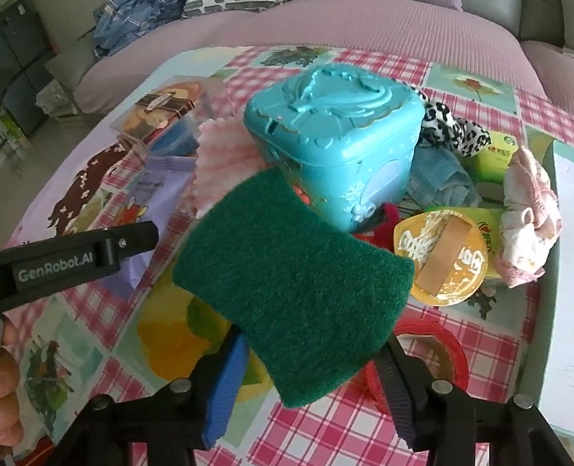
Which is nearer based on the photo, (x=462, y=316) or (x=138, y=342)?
(x=462, y=316)

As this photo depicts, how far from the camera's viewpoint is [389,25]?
41.7 centimetres

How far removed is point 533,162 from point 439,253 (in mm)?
83

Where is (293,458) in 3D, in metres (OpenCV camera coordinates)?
(0.001, 0.116, 0.116)

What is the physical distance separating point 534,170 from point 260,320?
0.160 meters

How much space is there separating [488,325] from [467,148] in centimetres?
11.5

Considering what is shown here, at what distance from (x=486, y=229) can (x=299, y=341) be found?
0.126 metres

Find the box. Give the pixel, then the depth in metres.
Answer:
(340, 144), 0.113 metres

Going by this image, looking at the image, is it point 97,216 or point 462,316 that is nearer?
point 462,316

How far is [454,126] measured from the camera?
148 millimetres

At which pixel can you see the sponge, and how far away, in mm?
[298,294], 107 mm

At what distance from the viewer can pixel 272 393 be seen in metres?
0.140

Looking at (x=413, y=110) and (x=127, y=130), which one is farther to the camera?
(x=127, y=130)

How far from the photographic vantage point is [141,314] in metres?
0.182

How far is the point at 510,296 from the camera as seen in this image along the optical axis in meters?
0.137

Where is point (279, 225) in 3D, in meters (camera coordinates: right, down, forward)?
(-0.003, -0.003, 0.122)

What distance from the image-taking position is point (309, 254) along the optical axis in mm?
113

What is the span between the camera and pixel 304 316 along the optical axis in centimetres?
10.3

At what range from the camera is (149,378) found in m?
0.155
